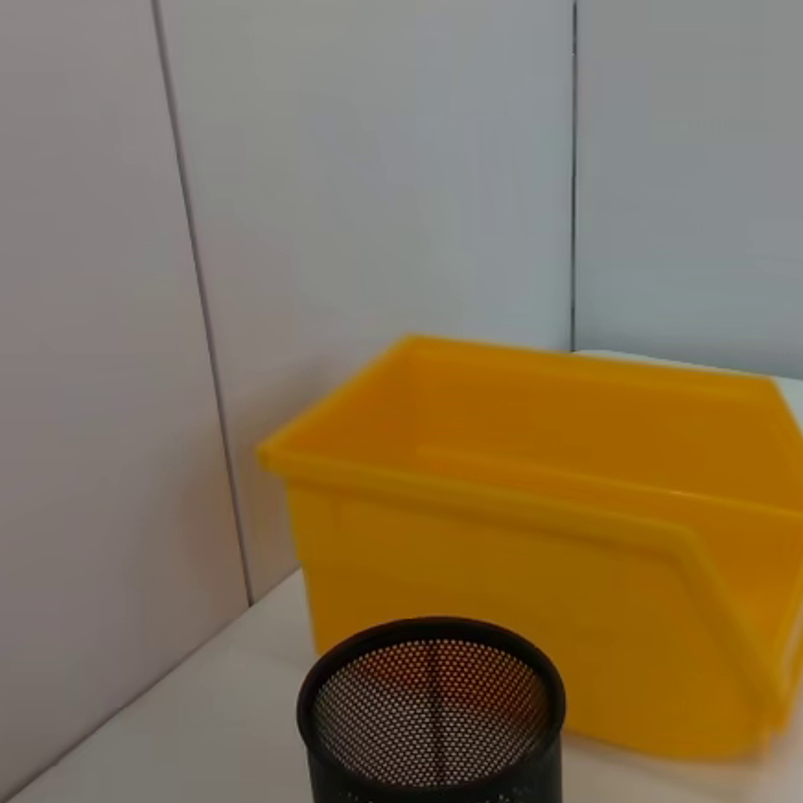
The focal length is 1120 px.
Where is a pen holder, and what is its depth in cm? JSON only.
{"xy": [431, 752], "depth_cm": 39.6}
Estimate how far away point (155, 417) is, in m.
0.487
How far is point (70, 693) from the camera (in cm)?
47.8
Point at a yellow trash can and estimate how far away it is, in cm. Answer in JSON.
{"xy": [560, 535], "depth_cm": 41.6}
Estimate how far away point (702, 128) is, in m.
0.773
